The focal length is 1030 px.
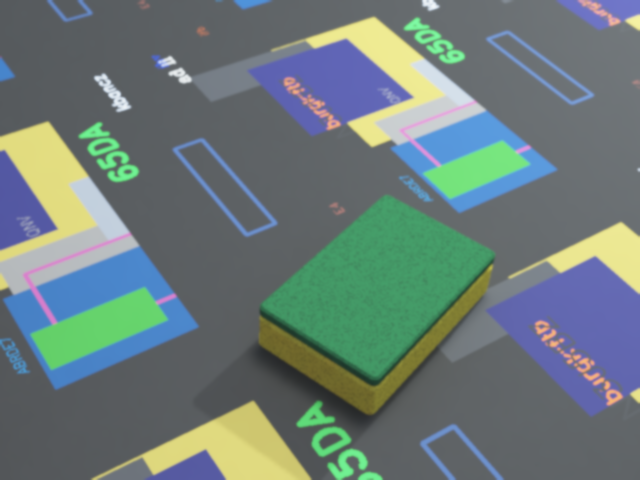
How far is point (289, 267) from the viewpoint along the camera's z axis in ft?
1.571

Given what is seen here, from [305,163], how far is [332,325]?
135mm

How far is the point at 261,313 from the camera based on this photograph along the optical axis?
42.8cm

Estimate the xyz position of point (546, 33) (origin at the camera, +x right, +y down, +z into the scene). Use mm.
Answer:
(139, -127, 633)

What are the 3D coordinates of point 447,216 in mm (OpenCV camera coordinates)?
(63, -12, 510)

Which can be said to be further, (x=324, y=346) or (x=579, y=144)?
(x=579, y=144)

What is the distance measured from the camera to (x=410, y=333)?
420 mm

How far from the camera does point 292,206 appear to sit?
0.509 m

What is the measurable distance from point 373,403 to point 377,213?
0.096m

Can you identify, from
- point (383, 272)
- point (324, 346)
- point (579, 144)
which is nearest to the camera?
point (324, 346)

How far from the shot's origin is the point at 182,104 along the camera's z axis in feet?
1.847

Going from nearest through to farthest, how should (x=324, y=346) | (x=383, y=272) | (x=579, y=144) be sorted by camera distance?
(x=324, y=346), (x=383, y=272), (x=579, y=144)

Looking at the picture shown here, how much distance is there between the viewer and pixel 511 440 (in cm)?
41.6

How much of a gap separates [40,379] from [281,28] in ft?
0.934

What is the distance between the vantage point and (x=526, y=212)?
0.515 meters

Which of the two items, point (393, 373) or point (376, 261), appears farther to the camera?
point (376, 261)

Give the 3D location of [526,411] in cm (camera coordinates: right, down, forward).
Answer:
(8.5, 7.1, 42.7)

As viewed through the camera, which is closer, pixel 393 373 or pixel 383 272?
pixel 393 373

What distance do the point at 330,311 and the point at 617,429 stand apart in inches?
5.00

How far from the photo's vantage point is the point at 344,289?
0.436 meters

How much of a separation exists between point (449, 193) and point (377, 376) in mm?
148

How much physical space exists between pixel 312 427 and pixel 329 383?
20 mm

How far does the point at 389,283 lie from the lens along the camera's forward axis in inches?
17.31
